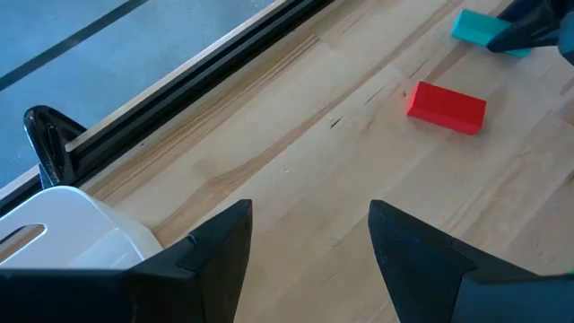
**Question:** So, are my fingers currently right of the red block at (439, 106)?
a: Yes b: No
**Answer:** b: No

**Question:** Tell me: which way should the gripper move sideways to line up with the green block at (477, 28), left or right?
a: left b: right
**Answer:** b: right

**Question:** To drag the red block at (439, 106) across to the green block at (477, 28), does it go up or down in the image?
a: up b: down
**Answer:** a: up

**Question:** Is it true that advancing the gripper 7 centimeters would make its fingertips overshoot the red block at (439, 106)?
a: No b: Yes
**Answer:** a: No

**Question:** Would the gripper's fingertips be past the green block at (477, 28) after a 42 centimeters push forward?
a: Yes b: No
**Answer:** a: Yes

